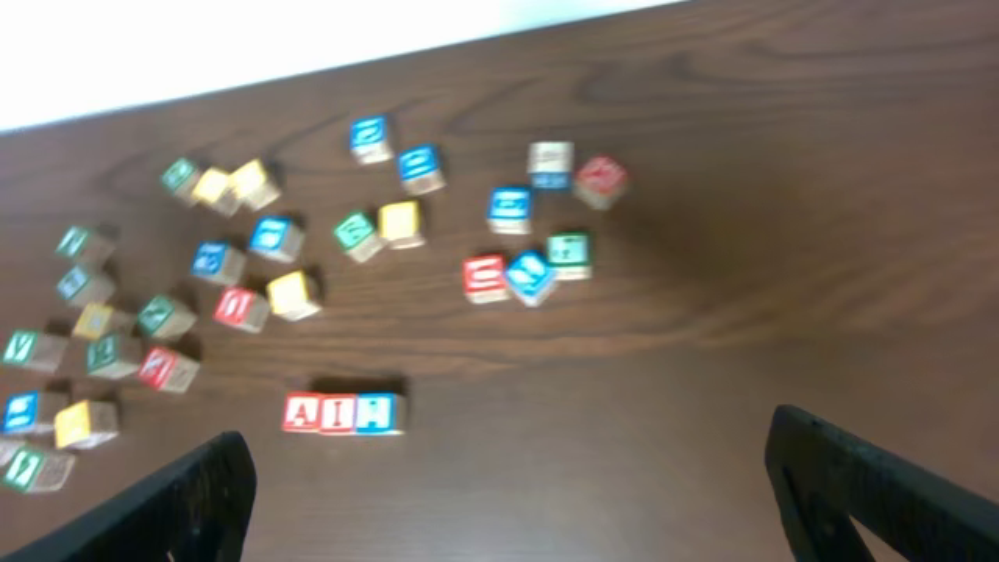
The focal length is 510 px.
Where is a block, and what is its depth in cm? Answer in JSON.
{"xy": [422, 174], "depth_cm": 45.8}
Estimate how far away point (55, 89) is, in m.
0.560
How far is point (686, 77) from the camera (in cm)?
48.4
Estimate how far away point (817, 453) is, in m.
0.081
